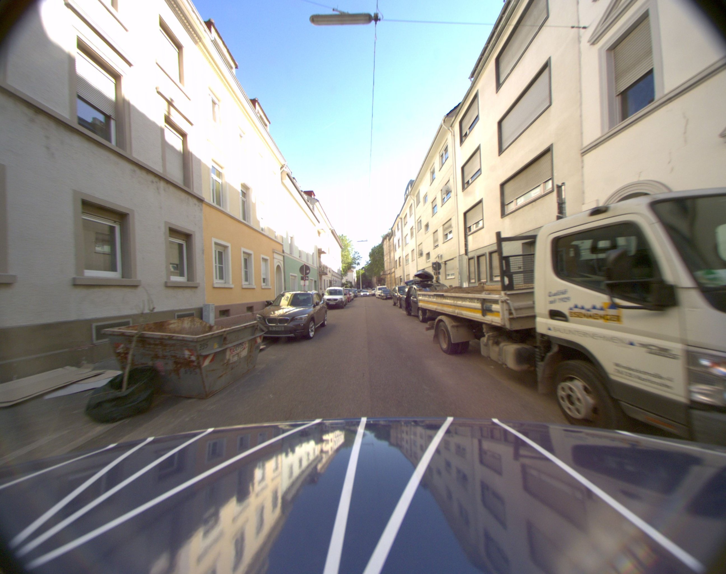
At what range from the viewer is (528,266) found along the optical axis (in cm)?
342

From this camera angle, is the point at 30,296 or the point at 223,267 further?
the point at 223,267

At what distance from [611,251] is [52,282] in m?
8.43

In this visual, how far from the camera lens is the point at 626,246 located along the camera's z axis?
2.01 meters

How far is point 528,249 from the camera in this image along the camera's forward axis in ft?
11.5

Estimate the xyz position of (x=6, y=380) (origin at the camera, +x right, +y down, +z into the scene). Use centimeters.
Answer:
(-566, 144, 403)

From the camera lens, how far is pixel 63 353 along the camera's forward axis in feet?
15.9

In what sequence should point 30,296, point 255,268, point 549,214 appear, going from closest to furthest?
point 30,296, point 549,214, point 255,268

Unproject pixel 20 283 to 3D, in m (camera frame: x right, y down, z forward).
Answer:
(-5.84, -0.11, 4.33)

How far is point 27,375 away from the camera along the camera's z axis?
431cm

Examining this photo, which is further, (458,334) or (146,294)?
(146,294)

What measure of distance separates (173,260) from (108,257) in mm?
2461

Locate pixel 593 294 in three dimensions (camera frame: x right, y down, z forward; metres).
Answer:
(2.26, 0.05, 2.52)

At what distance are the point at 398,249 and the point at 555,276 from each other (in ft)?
134

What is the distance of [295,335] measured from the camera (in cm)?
745

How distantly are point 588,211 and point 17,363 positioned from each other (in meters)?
12.5

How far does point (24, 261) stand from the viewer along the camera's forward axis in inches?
172

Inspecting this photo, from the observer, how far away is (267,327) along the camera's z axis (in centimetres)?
745

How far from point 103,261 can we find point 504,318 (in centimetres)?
898

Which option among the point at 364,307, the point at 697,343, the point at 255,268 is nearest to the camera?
the point at 697,343

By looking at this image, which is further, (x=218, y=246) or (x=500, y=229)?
(x=500, y=229)

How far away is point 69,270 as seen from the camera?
5.04 m

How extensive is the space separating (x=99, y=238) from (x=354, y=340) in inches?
279
